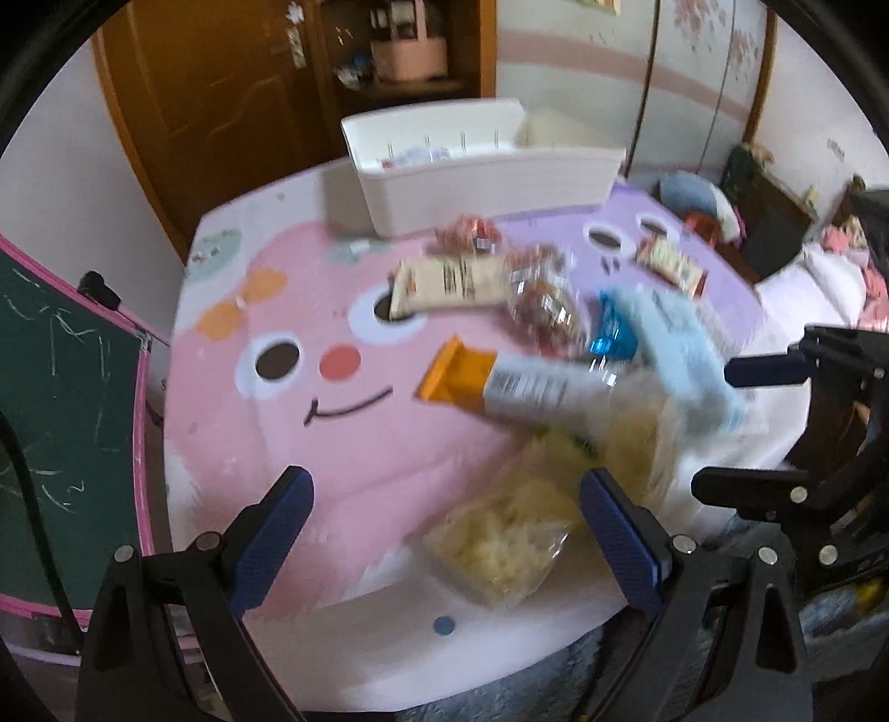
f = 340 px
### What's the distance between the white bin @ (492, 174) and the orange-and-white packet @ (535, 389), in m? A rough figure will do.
approx. 0.23 metres

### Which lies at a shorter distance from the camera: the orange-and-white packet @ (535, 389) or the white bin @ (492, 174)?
the orange-and-white packet

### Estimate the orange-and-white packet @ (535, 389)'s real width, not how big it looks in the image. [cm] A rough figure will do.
approx. 4 centimetres

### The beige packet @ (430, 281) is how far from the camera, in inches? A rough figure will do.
approx. 11 inches

